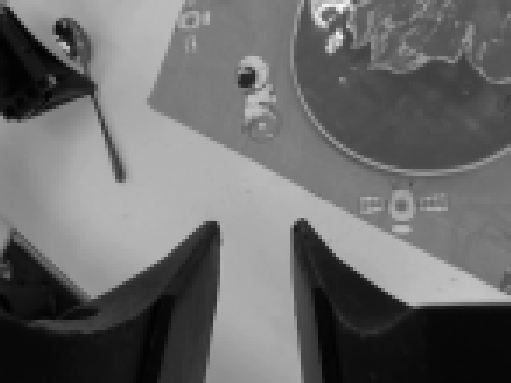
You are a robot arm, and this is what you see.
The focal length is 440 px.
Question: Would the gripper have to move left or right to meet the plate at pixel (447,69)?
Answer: Right.

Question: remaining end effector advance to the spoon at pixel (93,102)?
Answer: 322 millimeters.

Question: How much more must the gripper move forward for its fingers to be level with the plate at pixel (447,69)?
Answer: 193 millimeters.

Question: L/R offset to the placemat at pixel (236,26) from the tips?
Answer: Left 28 millimeters.

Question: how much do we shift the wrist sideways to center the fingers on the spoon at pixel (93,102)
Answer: Left 207 millimeters.

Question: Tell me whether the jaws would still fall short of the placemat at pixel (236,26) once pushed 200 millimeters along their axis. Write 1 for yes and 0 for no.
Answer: 1

